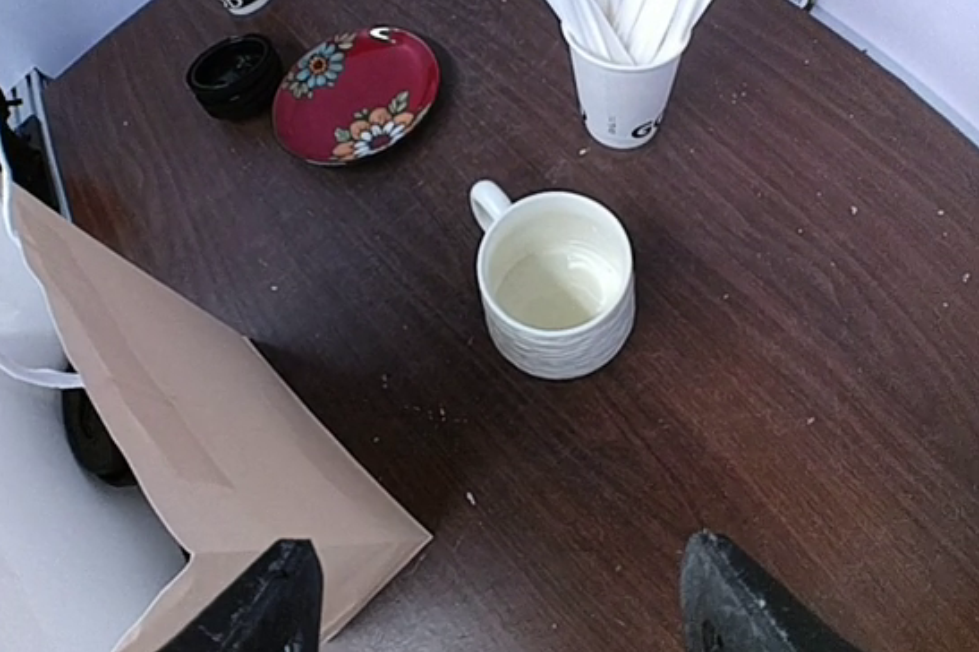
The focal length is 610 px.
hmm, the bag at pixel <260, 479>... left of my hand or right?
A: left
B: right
A
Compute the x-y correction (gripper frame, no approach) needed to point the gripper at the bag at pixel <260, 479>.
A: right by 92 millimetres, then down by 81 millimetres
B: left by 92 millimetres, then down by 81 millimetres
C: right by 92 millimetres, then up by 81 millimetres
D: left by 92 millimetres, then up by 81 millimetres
B
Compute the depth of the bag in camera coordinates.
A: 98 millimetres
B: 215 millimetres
B
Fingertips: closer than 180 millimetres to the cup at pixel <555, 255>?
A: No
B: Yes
A
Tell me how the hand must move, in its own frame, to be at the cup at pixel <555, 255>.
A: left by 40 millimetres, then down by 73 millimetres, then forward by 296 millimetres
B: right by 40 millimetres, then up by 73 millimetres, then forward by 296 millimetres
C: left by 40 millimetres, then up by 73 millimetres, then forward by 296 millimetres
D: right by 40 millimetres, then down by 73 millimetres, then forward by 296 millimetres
D
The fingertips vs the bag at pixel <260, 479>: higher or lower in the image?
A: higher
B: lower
B
